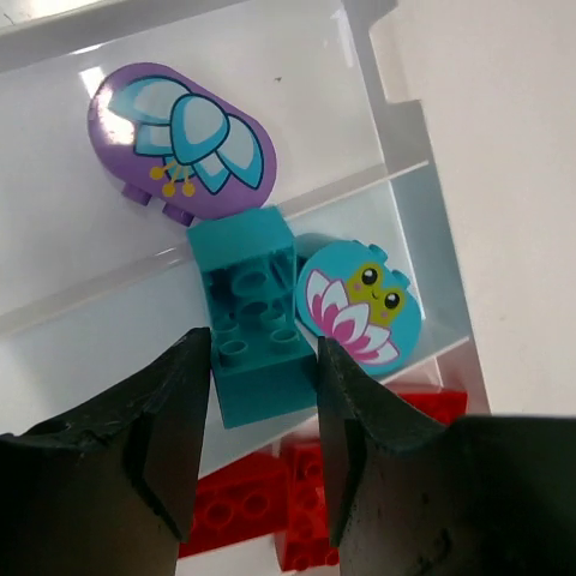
Q: What's the approach distance from the fingertips to the purple rounded brick at (180, 138) in centimetres?
A: 5.2
Q: What's the approach distance from the fingertips to the round teal brick at (360, 306) in centimetres?
A: 3.3
Q: State whether the round teal brick at (360, 306) appears left or right of the gripper.
A: right
Q: left or right of the gripper, the purple rounded brick at (180, 138)?
A: left
